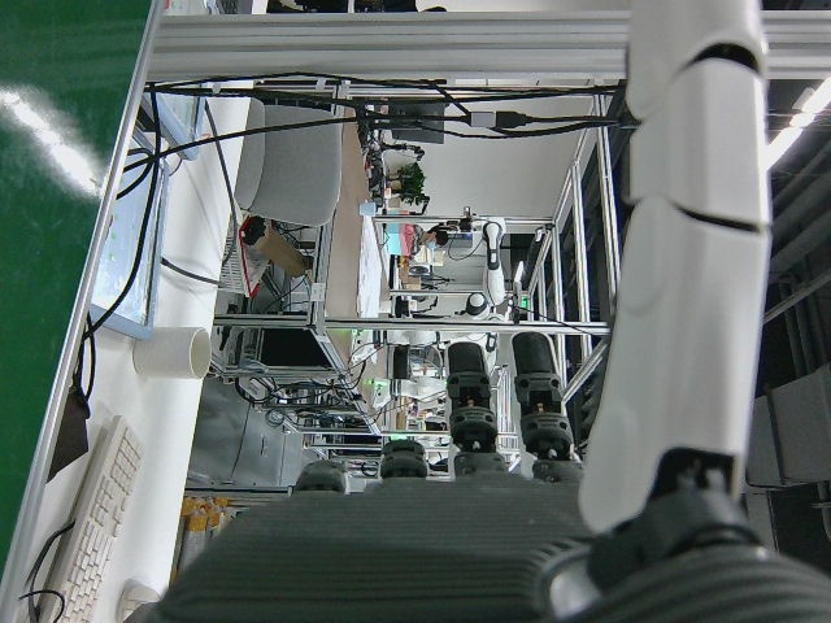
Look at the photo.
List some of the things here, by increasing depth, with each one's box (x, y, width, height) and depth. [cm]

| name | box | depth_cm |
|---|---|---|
| green board | [0, 0, 152, 565] | 33.8 |
| white keyboard | [40, 417, 102, 206] | 77.8 |
| white cylindrical cup | [132, 327, 80, 52] | 95.9 |
| gray chair | [235, 100, 108, 126] | 190.7 |

